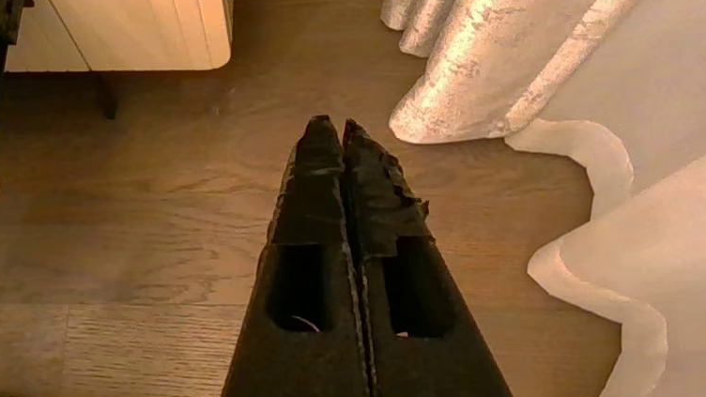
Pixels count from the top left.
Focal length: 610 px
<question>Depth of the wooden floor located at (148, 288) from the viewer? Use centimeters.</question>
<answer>56.2cm from the camera.</answer>
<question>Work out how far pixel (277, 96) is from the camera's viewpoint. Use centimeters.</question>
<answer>Approximately 64.3cm.</answer>
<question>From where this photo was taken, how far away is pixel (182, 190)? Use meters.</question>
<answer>It's roughly 0.598m from the lens.</answer>
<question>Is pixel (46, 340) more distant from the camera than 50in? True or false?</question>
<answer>False.</answer>
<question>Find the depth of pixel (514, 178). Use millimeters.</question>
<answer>Somewhere near 609mm.</answer>
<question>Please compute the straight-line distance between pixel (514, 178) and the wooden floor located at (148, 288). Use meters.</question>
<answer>My estimate is 0.370m.</answer>
